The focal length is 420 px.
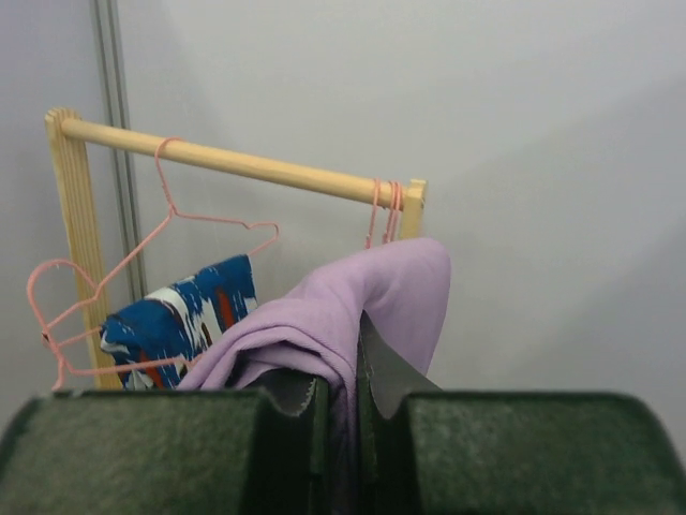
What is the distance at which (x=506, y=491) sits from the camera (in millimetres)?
29

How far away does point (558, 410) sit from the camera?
0.109 ft

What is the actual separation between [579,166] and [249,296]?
569 millimetres

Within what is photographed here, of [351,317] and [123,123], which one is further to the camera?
[123,123]

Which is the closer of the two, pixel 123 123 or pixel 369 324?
pixel 369 324

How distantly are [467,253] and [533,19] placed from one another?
357 mm

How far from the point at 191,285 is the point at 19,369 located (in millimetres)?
447

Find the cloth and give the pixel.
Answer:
(370, 295)

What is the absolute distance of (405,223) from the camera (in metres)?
0.458

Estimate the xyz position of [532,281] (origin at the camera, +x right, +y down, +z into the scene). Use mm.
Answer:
(313, 33, 708)

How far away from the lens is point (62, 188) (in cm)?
61.9

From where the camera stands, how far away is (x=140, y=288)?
40.01 inches

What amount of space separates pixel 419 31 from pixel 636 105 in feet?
1.045

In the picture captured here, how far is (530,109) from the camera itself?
2.004 ft

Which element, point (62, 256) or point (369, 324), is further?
point (62, 256)

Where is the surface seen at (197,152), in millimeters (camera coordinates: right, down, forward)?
(-190, -138, 530)

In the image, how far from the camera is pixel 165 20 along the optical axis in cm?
74.3

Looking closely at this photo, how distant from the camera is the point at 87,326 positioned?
728mm
